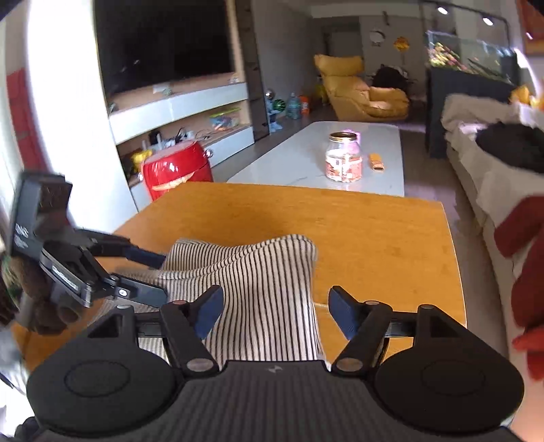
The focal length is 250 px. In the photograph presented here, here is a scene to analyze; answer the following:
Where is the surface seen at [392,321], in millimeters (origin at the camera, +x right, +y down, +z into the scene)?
(43, 32, 84)

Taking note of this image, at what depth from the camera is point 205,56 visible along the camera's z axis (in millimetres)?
2048

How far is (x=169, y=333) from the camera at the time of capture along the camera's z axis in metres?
0.070

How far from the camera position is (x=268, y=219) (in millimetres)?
435

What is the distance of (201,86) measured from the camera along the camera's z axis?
2.228 metres

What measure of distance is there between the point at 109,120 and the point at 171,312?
1937mm

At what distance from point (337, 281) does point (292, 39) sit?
4.638m

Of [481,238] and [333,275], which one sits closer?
[333,275]

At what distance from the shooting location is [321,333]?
0.231 meters

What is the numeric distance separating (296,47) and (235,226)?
4585 millimetres

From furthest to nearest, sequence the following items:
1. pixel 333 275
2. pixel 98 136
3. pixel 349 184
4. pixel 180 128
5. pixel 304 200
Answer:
pixel 180 128 > pixel 98 136 > pixel 349 184 > pixel 304 200 > pixel 333 275

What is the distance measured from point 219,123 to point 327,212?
8.706 ft

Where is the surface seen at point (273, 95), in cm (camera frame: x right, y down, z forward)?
(-6.2, -208.3, 332.6)

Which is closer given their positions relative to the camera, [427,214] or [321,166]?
[427,214]

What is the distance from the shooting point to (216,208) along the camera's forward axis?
1.619ft

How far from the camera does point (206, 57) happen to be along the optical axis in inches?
81.52

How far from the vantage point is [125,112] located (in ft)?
4.950
